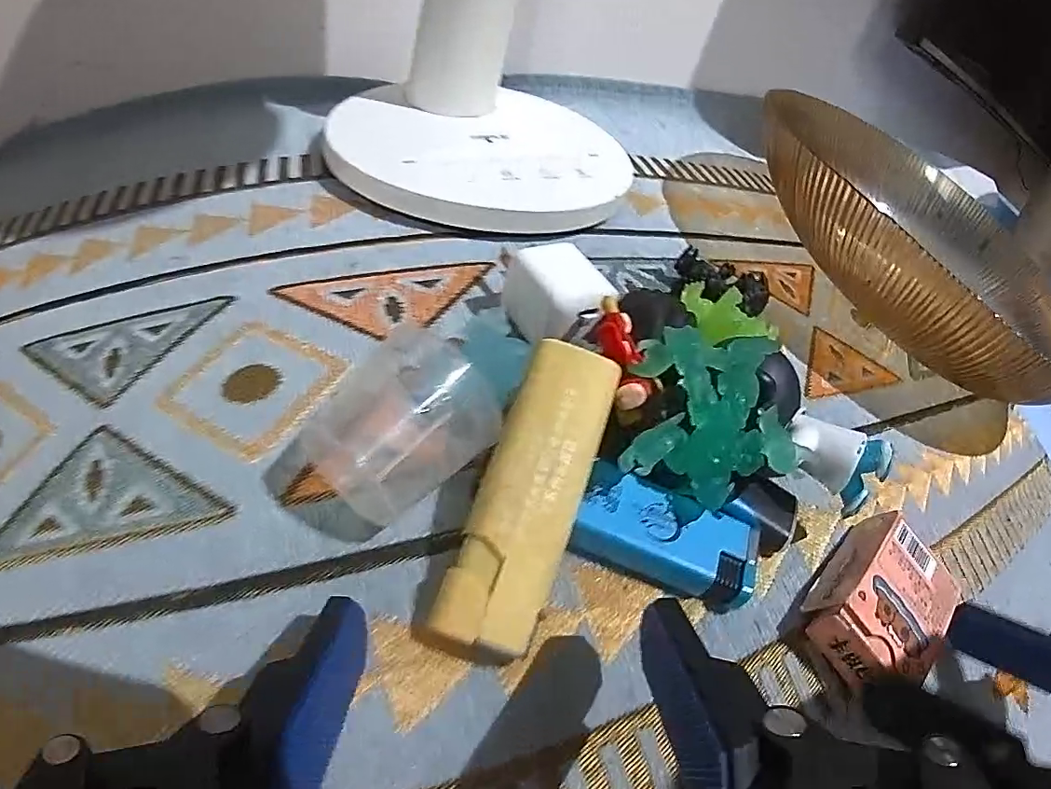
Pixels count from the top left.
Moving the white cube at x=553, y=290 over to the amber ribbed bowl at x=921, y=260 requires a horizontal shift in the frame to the right.
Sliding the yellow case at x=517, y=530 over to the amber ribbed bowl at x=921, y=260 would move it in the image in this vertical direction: up.
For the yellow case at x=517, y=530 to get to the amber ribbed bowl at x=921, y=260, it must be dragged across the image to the right.
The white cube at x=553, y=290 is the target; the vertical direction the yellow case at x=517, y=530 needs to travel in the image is up.
